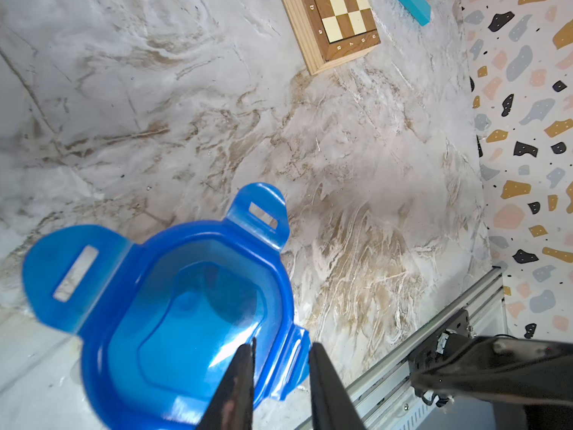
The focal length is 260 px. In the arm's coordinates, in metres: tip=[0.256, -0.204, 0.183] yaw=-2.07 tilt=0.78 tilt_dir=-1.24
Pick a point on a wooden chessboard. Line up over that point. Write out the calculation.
Wooden chessboard: at (324, 0)
Where the gripper would land: (181, 283)
Error right in the image ≈ 0.145 m
Error up in the image ≈ 0.301 m
Image right, in the arm's axes = (cos(yaw), sin(yaw)) = (cos(-2.07), sin(-2.07)) = (-0.479, -0.878)
Image up, in the arm's axes = (-sin(yaw), cos(yaw)) = (0.878, -0.479)
Move = error right · image right + error up · image up = 0.145 · (-0.479, -0.878) + 0.301 · (0.878, -0.479) = (0.195, -0.271) m
New position = tip + move = (0.256, -0.204) + (0.195, -0.271) = (0.451, -0.475) m
Distance to move = √(0.195² + (-0.271)²) = 0.334 m
Lined up before moving (within 0.02 m)? 0.334 ≥ 0.02, so no
